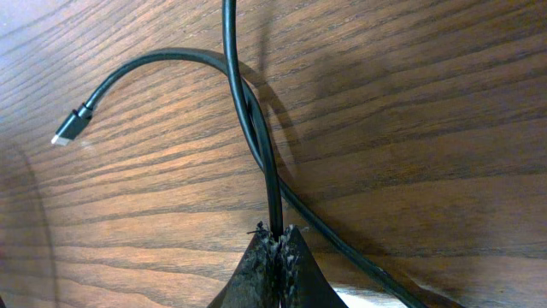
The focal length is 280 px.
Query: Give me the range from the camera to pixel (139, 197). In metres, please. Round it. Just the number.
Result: 0.15
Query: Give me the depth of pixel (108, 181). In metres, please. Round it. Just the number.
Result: 0.16
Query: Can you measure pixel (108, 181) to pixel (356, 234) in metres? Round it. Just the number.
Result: 0.14
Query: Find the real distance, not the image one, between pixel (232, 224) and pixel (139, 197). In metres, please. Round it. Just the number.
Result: 0.06
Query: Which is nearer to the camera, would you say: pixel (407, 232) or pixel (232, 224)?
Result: pixel (407, 232)
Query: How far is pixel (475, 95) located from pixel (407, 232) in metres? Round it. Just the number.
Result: 0.05
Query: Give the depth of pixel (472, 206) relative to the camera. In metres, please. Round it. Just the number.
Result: 0.09
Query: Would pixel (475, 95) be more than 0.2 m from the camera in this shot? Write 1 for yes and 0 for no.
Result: 0
